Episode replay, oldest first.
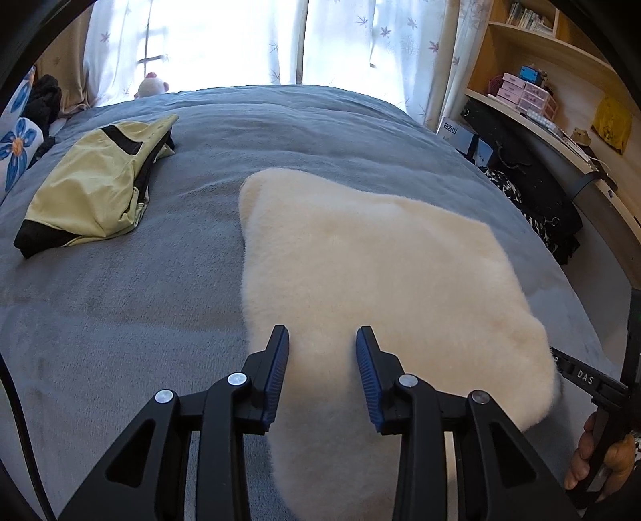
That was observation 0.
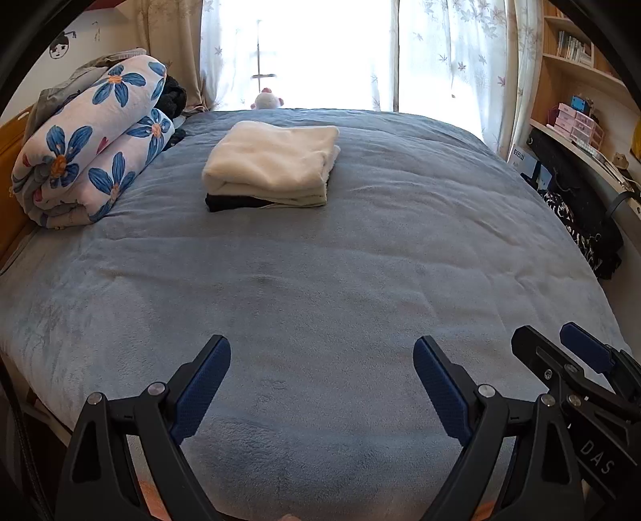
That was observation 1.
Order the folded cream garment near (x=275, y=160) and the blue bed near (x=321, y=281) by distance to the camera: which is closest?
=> The blue bed
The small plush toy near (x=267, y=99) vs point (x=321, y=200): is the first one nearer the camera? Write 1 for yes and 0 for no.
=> 0
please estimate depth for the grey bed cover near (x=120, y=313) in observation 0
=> 16.9 cm
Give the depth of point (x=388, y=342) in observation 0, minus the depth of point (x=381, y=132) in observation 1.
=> -69.8 cm
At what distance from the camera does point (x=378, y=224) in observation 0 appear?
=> 20.6 cm
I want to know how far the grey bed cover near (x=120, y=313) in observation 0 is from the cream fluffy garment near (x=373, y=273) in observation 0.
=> 22.0 cm
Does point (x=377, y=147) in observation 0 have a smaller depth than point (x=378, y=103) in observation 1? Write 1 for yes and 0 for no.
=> 1
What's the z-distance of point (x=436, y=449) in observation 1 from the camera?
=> 19.1 cm
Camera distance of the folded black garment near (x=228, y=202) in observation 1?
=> 48.6 cm
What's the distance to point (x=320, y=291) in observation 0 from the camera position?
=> 15.0 cm
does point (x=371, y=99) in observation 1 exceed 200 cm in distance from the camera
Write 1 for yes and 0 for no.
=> 0
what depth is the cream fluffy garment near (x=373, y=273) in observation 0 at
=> 16.6 cm
